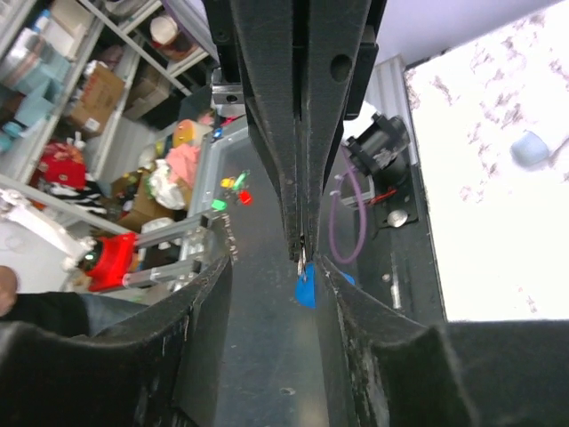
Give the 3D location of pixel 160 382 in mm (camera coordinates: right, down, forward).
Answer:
(-23, 30, 62)

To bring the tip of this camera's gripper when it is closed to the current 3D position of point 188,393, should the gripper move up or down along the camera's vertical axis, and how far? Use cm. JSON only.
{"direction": "down", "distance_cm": 2.0}

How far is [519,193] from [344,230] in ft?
0.901

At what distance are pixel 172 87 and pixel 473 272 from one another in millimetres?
2699

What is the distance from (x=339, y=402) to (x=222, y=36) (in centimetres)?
13.8

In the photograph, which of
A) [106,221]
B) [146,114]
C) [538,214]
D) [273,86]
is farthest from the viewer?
[146,114]

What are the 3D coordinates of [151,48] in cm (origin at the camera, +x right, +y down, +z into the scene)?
(-97.0, -119.6, 247.9)

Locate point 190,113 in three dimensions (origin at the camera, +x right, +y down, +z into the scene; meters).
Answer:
(-0.715, -0.757, 2.586)

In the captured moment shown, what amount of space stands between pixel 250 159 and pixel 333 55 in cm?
77.1

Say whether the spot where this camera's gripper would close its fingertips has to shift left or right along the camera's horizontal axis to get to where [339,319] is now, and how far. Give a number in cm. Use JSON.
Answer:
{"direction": "right", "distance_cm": 1.8}

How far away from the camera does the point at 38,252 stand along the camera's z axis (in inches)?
78.21

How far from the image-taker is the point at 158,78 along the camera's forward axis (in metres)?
2.587

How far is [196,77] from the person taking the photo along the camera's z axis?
2676 mm

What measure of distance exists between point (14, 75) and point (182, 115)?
1036 mm

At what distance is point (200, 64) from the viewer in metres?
2.584

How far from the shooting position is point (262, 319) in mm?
655

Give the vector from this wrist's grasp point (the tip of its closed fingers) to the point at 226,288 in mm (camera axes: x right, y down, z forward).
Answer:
(-16, 7, -22)

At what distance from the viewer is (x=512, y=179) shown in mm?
508

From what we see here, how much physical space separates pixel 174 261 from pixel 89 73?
177.8 cm

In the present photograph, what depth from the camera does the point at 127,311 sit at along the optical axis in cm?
110.6

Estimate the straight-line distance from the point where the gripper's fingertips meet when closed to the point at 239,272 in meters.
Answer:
0.605

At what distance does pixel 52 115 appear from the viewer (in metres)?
1.853

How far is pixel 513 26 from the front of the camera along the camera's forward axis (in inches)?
24.23

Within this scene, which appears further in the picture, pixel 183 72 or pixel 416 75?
pixel 183 72

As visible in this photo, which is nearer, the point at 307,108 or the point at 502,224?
the point at 307,108

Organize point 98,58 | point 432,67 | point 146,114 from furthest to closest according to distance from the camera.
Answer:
1. point 146,114
2. point 98,58
3. point 432,67

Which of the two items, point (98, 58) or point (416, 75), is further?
point (98, 58)
